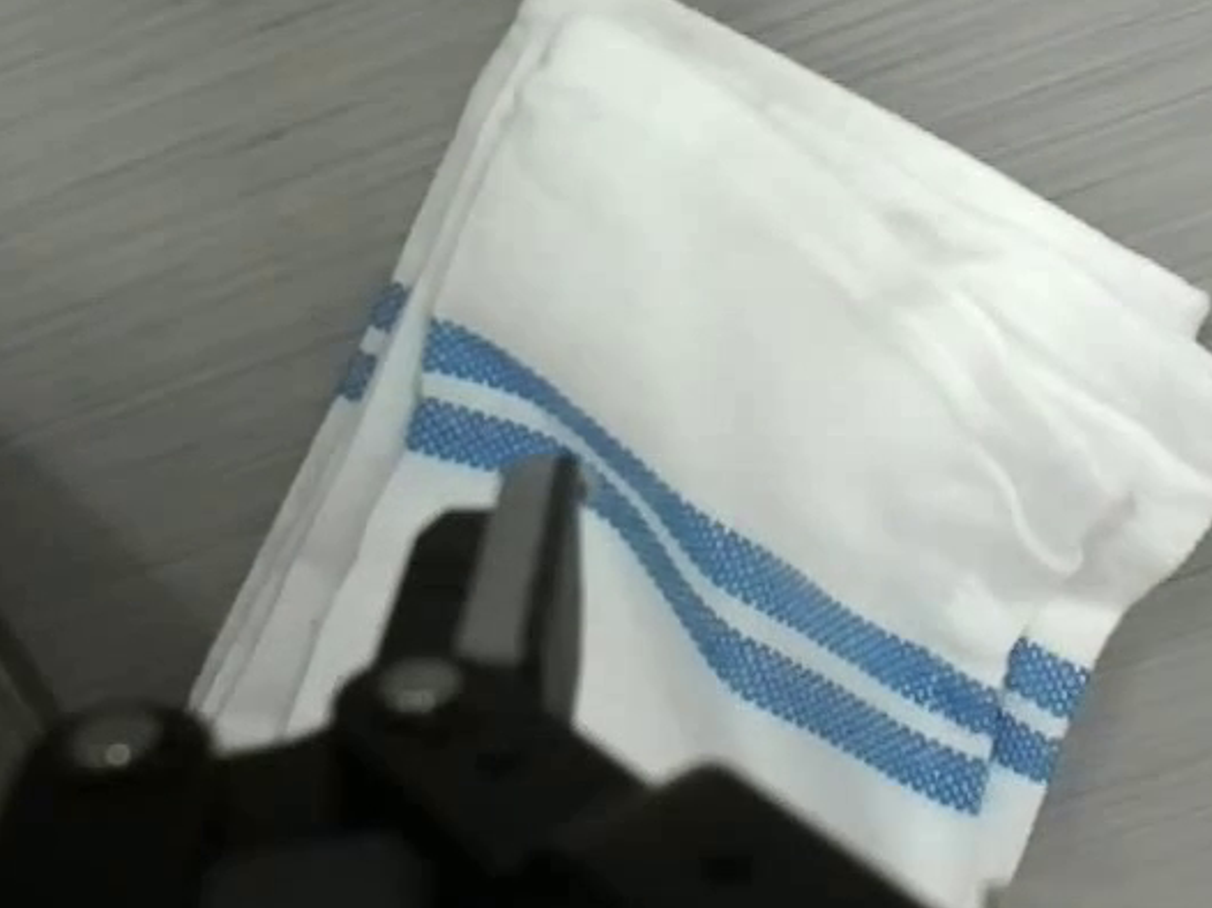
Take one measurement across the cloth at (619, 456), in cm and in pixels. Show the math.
Actual size ≈ 14.4 cm
Edge pixels: (366, 330), (1083, 688)
Size in pixels = sqrt((1083 - 366)^2 + (688 - 330)^2) = 801 px
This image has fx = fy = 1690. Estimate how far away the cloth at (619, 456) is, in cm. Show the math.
Distance from the camera = focal length * actual size / size in pixels = 1690 * 14.4 / 801 = 30.4 cm
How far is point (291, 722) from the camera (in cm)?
30.7
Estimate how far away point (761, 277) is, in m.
0.286
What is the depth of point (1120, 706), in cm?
32.0
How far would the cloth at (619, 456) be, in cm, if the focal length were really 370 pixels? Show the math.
Distance from the camera = focal length * actual size / size in pixels = 370 * 14.4 / 801 = 6.7 cm
